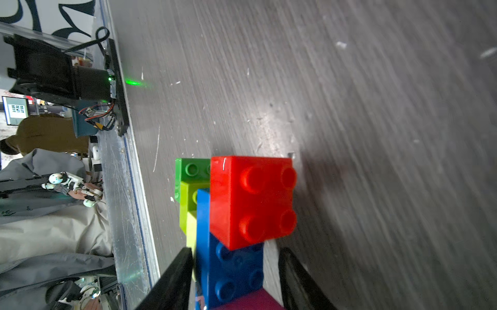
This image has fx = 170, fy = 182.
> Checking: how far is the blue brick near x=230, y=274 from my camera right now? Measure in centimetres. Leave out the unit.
7.7
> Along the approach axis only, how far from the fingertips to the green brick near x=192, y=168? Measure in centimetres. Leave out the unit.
4.5
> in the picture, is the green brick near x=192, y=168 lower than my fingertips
No.
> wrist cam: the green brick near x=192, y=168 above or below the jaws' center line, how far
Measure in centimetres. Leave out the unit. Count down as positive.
-2.5
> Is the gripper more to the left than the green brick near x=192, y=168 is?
No.
